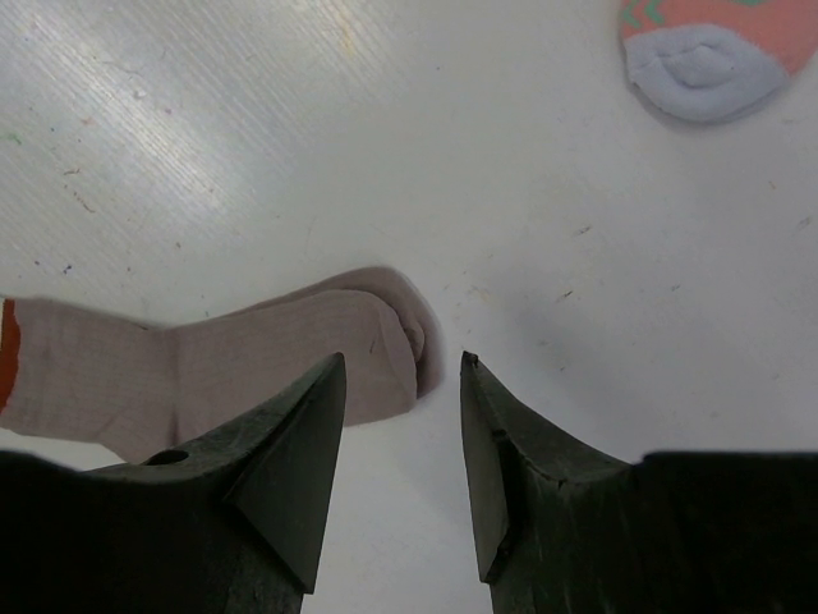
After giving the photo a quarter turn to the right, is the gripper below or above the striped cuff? Below.
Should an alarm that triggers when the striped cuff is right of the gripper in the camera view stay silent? Yes.
